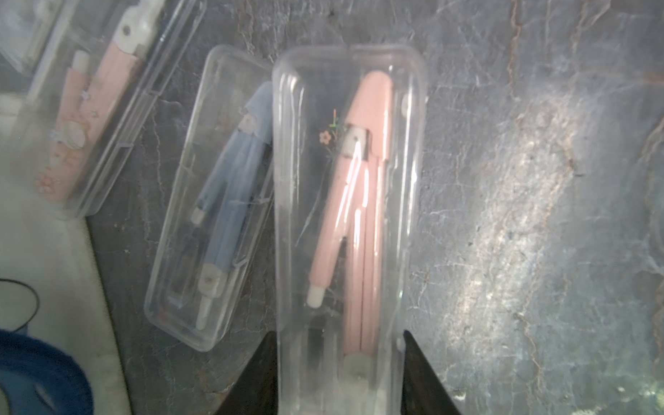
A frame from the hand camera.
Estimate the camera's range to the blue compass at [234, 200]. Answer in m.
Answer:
About 0.125 meters from the camera.
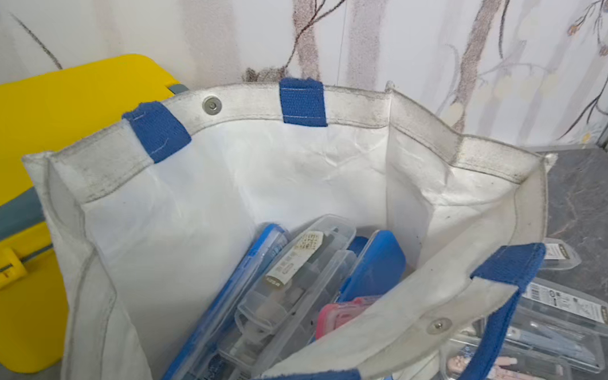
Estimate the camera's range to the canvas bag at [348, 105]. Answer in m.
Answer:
About 0.305 meters from the camera.
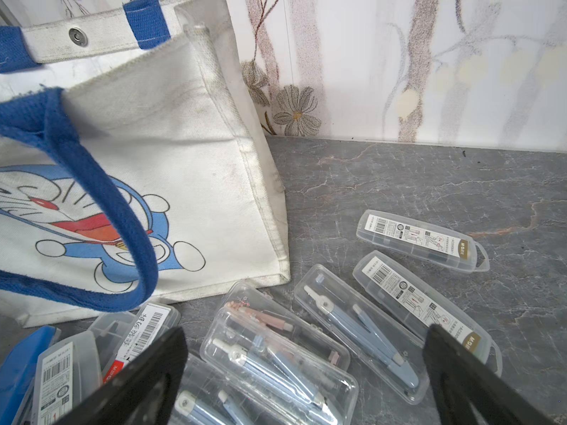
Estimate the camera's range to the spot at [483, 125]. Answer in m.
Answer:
About 0.380 meters from the camera.
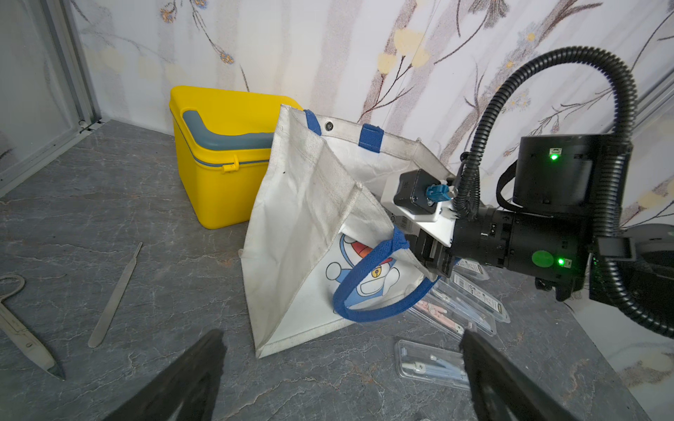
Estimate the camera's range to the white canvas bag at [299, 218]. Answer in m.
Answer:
About 0.245 meters from the camera.
